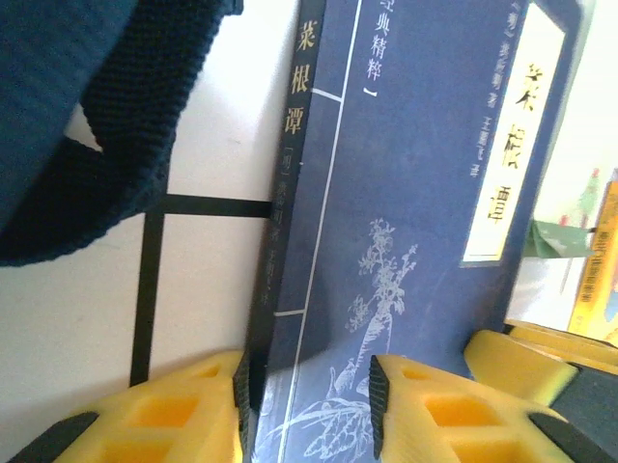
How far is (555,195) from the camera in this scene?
0.185 meters

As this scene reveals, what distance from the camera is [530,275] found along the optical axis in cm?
22.2

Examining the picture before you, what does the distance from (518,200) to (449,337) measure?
0.216 ft

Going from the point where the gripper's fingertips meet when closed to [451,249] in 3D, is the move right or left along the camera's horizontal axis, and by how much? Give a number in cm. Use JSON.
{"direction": "right", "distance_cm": 5.2}

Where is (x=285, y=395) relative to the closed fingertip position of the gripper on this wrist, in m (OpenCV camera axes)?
(-0.007, 0.010, 0.009)

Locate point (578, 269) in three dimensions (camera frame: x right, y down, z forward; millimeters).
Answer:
(212, 28, 295)

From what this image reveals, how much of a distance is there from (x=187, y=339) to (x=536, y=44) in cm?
15.0

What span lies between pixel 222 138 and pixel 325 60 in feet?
0.088

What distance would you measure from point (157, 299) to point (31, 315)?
2.1cm

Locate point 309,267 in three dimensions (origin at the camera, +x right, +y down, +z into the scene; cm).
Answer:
(0.1, 0.8, 9.5)

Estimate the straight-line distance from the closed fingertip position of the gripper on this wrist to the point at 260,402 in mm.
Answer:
18

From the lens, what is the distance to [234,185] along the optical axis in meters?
0.083

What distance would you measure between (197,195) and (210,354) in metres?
0.038

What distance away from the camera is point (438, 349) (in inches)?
5.93

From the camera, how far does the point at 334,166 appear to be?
0.091 meters

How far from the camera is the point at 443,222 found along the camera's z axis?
13.3 centimetres

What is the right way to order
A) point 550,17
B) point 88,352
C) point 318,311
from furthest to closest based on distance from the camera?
point 550,17 > point 318,311 > point 88,352

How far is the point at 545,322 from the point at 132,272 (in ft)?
0.942

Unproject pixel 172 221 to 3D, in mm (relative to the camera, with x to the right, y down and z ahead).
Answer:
(-27, -2, 76)

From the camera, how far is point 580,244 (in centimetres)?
20.9

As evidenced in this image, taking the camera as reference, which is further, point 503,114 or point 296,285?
point 503,114

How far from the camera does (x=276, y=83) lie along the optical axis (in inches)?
3.27

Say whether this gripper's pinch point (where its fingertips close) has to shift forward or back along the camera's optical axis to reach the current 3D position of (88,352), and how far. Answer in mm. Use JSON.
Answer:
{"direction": "back", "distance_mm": 22}

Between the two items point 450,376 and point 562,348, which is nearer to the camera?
point 450,376

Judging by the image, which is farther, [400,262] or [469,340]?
[469,340]

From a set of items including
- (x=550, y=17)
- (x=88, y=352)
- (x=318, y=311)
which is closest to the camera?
(x=88, y=352)

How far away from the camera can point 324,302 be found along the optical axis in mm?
102
